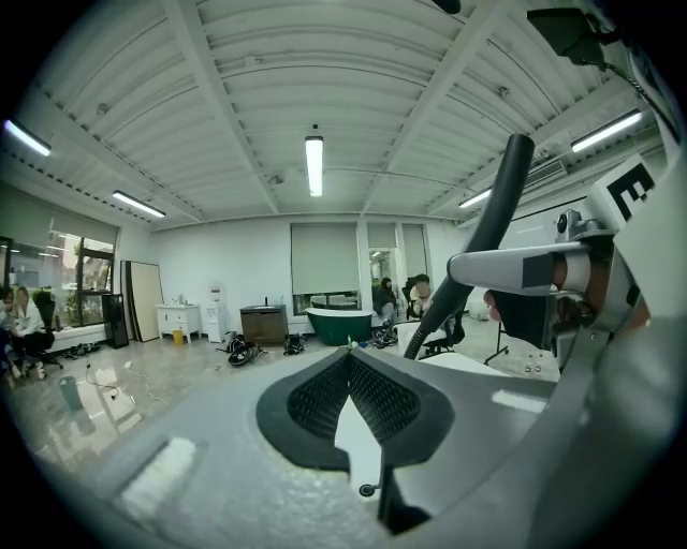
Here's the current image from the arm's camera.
Question: Estimate the camera's range to point (463, 226). Give it in m. Number only.
Answer: 3.80

Question: What's the depth to point (482, 168)? Give it in m. Number only.
Answer: 1.87

Question: Between point (417, 212) and point (396, 345), which is at greater depth?
Answer: point (417, 212)

Question: Which of point (395, 331) and point (396, 290) is at the front, depth-wise?
Answer: point (395, 331)

Question: Please determine how far apart point (463, 226) and point (396, 290) are. Give it in m. Number only.
Answer: 2.61

